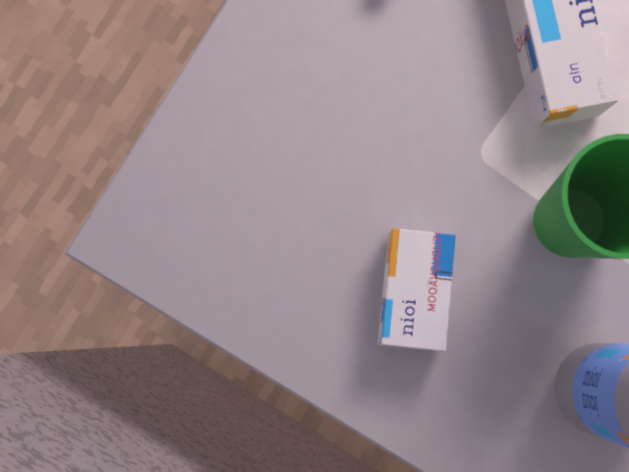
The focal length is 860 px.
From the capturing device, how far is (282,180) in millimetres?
585

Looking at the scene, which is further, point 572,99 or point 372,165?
point 372,165

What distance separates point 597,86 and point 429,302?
0.175 m

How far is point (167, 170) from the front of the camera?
1.921 feet

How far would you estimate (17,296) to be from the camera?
134.1cm

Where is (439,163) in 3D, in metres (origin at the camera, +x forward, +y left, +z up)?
(0.586, -0.085, 0.049)

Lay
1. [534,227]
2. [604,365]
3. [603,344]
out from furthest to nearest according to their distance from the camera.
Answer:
[534,227], [603,344], [604,365]

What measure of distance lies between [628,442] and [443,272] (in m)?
0.149

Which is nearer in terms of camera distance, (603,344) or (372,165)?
(603,344)

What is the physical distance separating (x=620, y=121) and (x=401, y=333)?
213mm

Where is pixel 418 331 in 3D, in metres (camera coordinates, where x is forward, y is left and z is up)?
(0.541, -0.065, -0.060)

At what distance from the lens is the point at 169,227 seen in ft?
1.907

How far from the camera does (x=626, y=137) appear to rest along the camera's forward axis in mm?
480

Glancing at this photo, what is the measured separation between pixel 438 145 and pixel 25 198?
0.941 m

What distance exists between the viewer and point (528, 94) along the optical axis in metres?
0.587

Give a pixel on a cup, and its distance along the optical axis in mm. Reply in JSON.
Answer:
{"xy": [589, 204], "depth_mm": 578}

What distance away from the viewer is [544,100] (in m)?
0.554

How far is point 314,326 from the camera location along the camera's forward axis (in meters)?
0.573
